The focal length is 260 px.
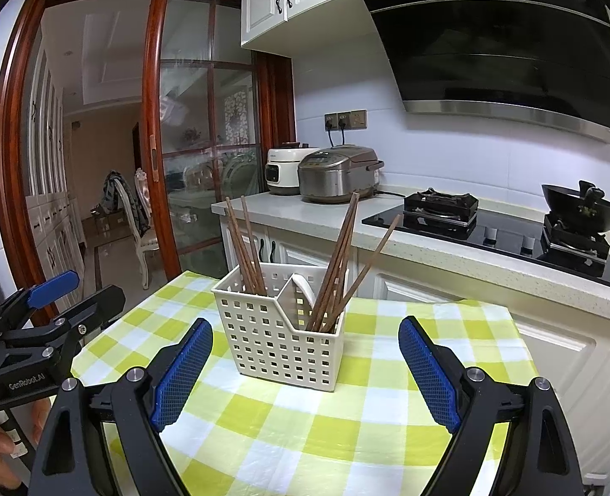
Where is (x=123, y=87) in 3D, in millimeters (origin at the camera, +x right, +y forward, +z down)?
(-3155, 3036, -2809)

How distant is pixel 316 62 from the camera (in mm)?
1184

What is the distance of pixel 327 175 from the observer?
0.902 meters

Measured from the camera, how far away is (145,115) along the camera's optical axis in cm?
91.9

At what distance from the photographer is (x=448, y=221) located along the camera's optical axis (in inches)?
25.70

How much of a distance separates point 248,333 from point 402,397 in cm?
21.6

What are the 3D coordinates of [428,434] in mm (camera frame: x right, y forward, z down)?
(145, 221, 217)

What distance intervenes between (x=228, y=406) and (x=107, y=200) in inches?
90.35

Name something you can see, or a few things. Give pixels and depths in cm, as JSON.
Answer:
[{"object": "white spoon-like handle", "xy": [305, 288], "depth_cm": 32.4}]

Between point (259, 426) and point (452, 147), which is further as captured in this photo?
point (452, 147)

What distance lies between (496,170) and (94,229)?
585.2 centimetres

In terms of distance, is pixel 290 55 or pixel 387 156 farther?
pixel 290 55

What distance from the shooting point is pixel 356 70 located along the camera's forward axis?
3.446ft

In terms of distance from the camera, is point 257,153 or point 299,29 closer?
point 299,29

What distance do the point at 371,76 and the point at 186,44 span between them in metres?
0.965

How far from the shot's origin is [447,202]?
0.667 m

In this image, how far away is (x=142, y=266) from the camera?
2.040m

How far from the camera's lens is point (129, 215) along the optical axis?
6.127ft
